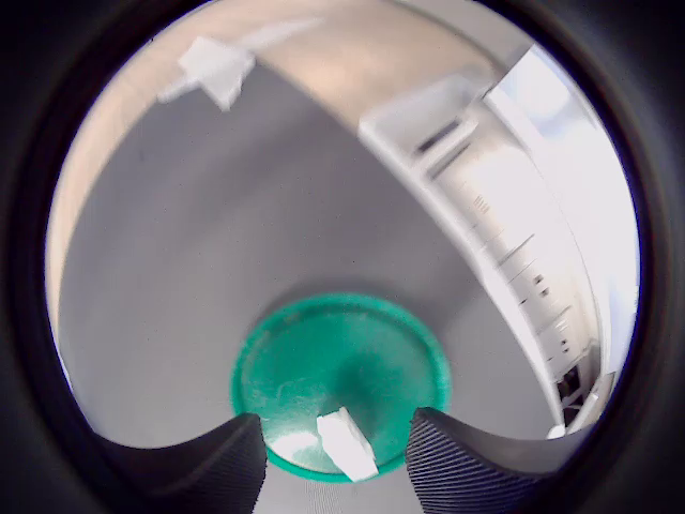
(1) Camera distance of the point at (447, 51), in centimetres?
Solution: I'd say 12.3 centimetres.
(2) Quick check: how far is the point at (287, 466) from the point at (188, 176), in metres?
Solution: I'd say 0.134 metres.
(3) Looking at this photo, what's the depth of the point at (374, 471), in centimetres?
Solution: Depth: 9.9 centimetres.
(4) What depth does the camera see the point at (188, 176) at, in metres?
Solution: Roughly 0.107 metres from the viewpoint.
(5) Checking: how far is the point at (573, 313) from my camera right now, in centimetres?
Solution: 14.7 centimetres, roughly.
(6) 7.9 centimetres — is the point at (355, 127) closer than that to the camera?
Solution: nope
